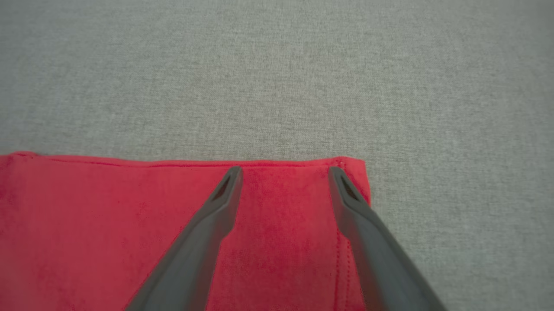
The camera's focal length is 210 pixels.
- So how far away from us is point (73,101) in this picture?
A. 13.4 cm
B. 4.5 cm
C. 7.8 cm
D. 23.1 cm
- A.
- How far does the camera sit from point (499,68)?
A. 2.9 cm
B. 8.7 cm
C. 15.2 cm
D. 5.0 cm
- C.
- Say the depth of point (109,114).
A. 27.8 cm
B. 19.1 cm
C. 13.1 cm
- C.
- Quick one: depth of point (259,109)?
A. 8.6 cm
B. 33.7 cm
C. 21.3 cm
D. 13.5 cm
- D.
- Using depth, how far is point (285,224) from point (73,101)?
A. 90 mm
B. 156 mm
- B.
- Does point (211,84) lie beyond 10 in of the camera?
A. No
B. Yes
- A.
